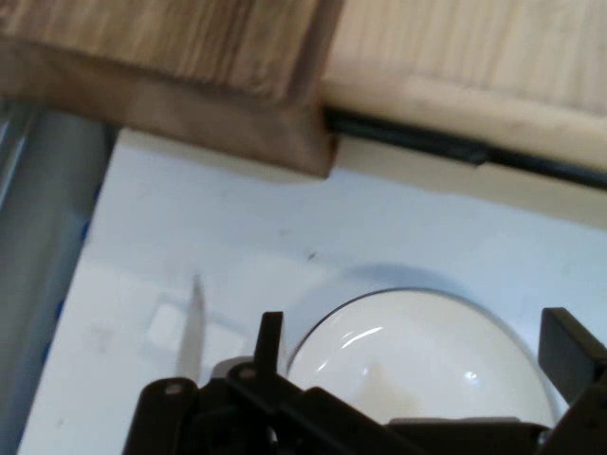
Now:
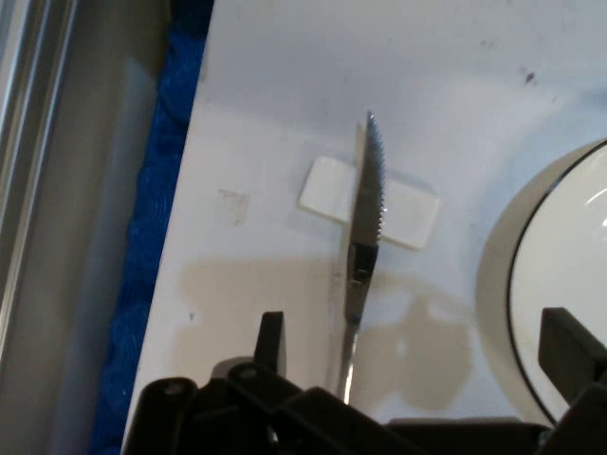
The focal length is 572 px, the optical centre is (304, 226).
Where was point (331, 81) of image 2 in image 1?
[180, 249]
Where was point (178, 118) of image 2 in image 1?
hidden
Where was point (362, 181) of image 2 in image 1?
[190, 324]
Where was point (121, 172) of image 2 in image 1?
[49, 301]
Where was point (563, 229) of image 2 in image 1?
[325, 365]
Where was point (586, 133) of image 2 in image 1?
[346, 297]
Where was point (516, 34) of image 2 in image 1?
[304, 227]
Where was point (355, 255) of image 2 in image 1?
hidden
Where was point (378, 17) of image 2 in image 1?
[216, 208]
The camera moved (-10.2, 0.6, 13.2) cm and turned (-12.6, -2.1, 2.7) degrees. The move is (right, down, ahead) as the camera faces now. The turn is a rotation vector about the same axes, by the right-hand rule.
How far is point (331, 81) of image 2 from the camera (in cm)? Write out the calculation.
Same point in image 1: (180, 249)
Lens distortion: small
Corrected for the turn = (180, 249) rotated by (12.6, 2.1, -2.7) degrees = (198, 128)
Shift in x = 198 - 331 = -133 px
Pixels from centre = 198 - 304 = -106 px
Depth = (focal length · move right - pixels from centre · move ahead) / shift = (572 · (-10.2) - (-106) · 13.2) / (-133) = (-5834.4 - (-1399.2)) / (-133) = -4435.2 / (-133) = 33.3 cm
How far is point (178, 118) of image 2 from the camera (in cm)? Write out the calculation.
Same point in image 1: hidden, so can't triangulate
Depth by eye ≈ 57.4 cm
